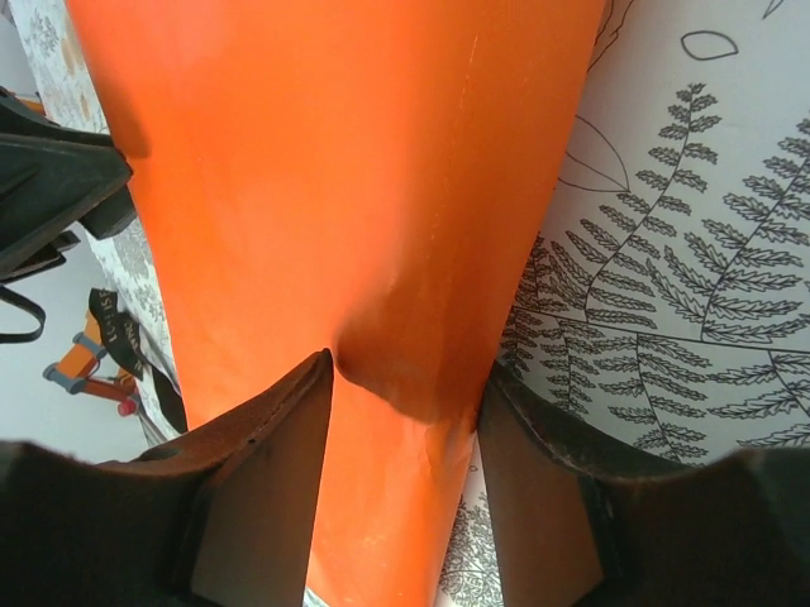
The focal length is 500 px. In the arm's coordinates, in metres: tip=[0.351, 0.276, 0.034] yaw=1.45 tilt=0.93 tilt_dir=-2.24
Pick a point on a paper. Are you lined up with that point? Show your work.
Paper: at (356, 166)
Where the gripper would land, going straight down: (401, 365)
Error right in the picture ≈ -0.011 m
Error up in the picture ≈ 0.057 m
Picture right, in the arm's axes = (cos(yaw), sin(yaw)) = (cos(1.45), sin(1.45)) = (0.121, 0.993)
Picture up, in the arm's axes = (-sin(yaw), cos(yaw)) = (-0.993, 0.121)
Move = error right × picture right + error up × picture up = -0.011 × (0.121, 0.993) + 0.057 × (-0.993, 0.121) = (-0.058, -0.004) m
New position = tip + move = (0.351, 0.276) + (-0.058, -0.004) = (0.293, 0.272) m
Length of the move = √((-0.058)² + (-0.004)²) = 0.058 m
Lined up (within 0.02 m)? 0.058 ≥ 0.02, so no
